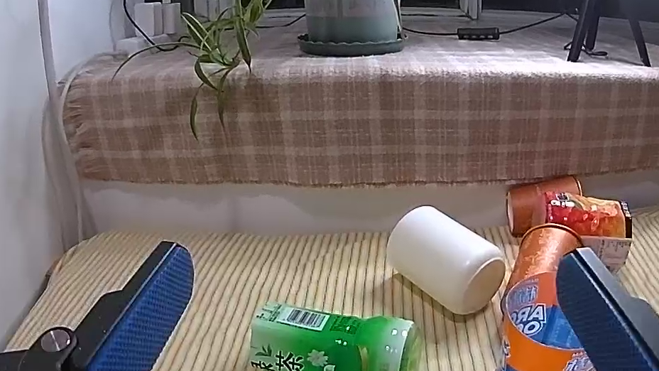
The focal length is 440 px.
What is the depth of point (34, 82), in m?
0.42
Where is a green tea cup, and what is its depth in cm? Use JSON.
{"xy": [337, 358], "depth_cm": 26.5}
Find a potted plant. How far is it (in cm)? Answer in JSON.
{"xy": [351, 3], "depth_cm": 53.1}
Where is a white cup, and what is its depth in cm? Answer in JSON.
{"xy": [445, 259], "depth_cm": 36.0}
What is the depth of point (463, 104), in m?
0.47
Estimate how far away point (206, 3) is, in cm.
108.8
